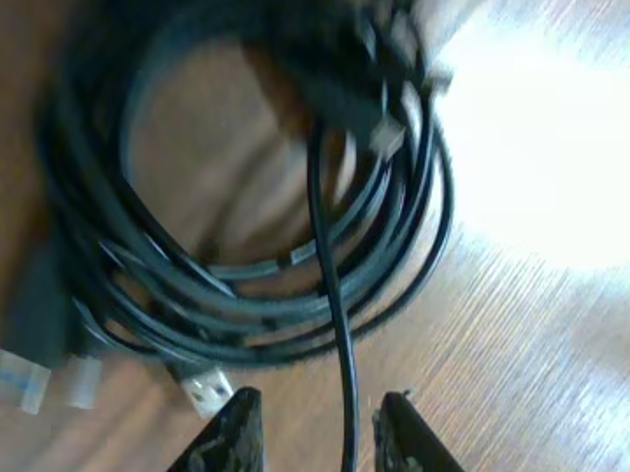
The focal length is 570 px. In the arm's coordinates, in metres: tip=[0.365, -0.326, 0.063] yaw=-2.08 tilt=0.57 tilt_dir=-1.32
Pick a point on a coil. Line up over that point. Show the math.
Coil: at (244, 314)
Where the gripper would land: (230, 326)
Gap right in the image ≈ 0.004 m
Gap up in the image ≈ 0.003 m
Image right, in the arm's axes = (cos(yaw), sin(yaw)) = (cos(-2.08), sin(-2.08)) = (-0.487, -0.873)
Image up, in the arm's axes = (-sin(yaw), cos(yaw)) = (0.873, -0.487)
Move = gap right × image right + gap up × image up = 0.004 × (-0.487, -0.873) + 0.003 × (0.873, -0.487) = (0.001, -0.005) m
Target = tip + move = (0.365, -0.326) + (0.001, -0.005) = (0.366, -0.331) m
Distance to move = √(0.001² + (-0.005)²) = 0.005 m
Lined up already (within 0.02 m)? 0.005 < 0.02, so yes
